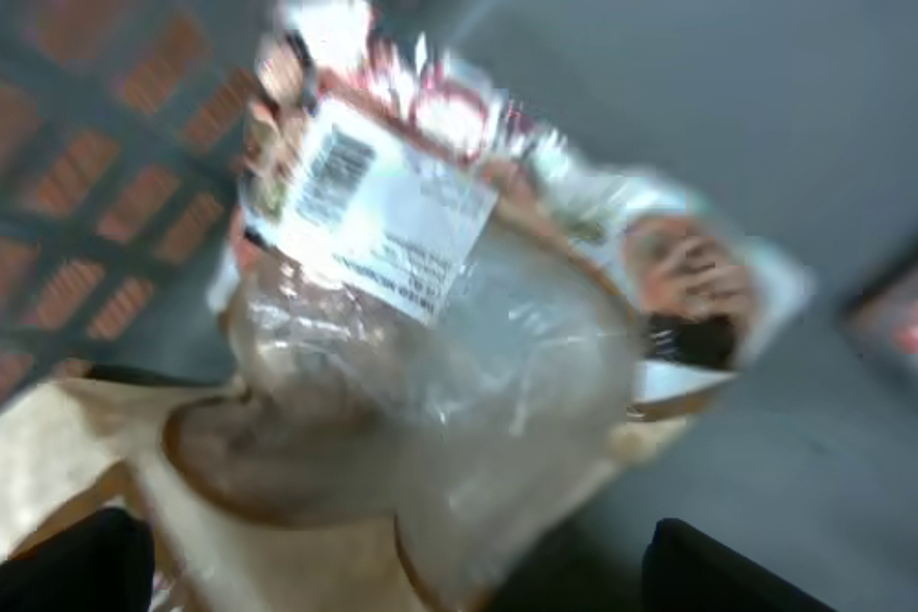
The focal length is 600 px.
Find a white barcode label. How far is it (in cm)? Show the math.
Pixel: (384, 218)
Opposite edges: (300, 171), (466, 255)
Size in the image = √((466 - 300)² + (255 - 171)²) = 186 px
Real size ≈ 4.6 cm
Distance = focal length · real size / size in the image = 600 · 4.6 / 186 = 14.8 cm
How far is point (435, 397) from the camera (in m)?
0.15
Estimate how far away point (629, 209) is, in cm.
15.5
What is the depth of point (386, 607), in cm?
14.3
